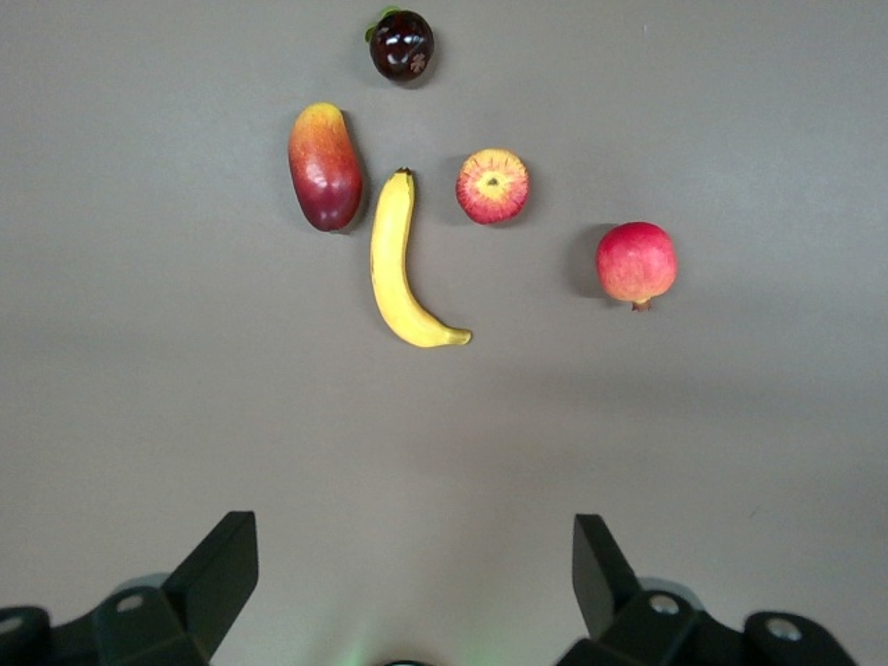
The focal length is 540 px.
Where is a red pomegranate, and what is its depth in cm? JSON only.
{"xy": [636, 262], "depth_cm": 49.7}
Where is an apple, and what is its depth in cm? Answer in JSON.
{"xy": [494, 181], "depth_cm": 49.2}
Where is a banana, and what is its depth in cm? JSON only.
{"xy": [403, 312], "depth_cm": 55.2}
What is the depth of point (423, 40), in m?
0.49
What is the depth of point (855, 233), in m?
0.55
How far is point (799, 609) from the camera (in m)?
0.64
